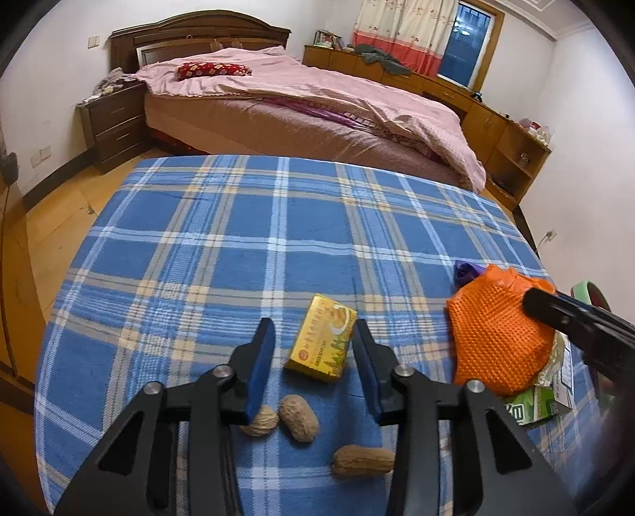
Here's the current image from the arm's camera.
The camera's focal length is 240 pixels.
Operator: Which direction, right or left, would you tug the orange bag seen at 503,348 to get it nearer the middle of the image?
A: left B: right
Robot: A
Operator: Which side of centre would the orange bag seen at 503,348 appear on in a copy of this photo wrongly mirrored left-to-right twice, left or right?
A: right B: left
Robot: A
